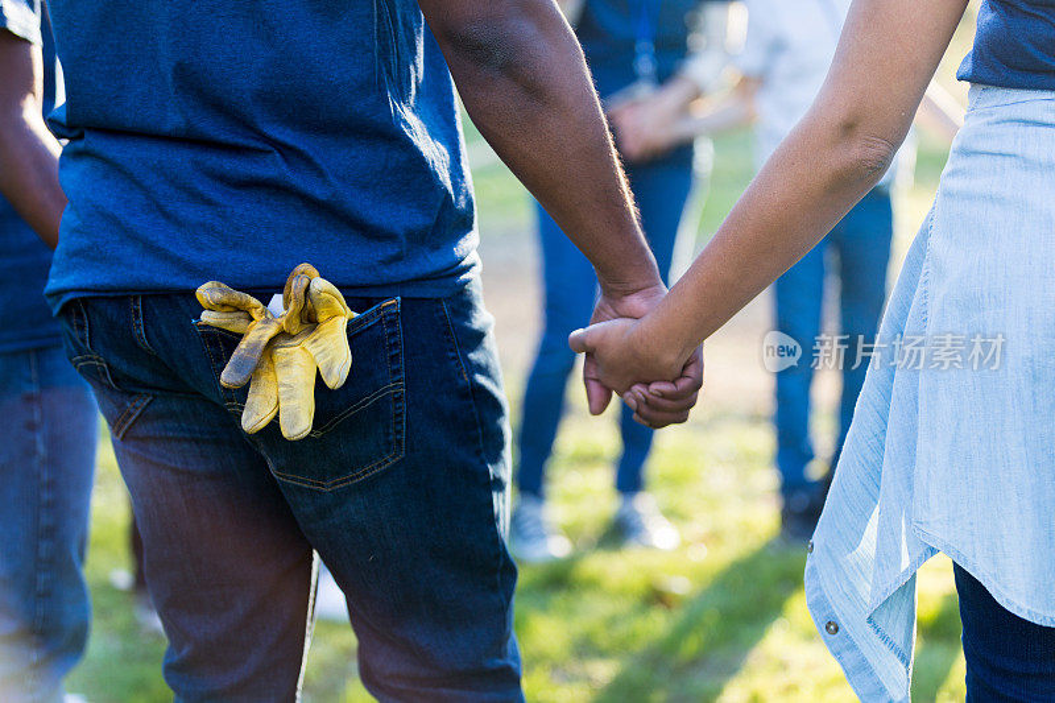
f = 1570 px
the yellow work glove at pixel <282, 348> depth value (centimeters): 142.3
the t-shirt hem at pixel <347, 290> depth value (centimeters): 143.7
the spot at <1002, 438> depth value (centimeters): 135.6
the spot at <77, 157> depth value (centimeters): 149.1
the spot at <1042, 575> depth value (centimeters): 134.4
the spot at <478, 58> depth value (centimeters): 141.9
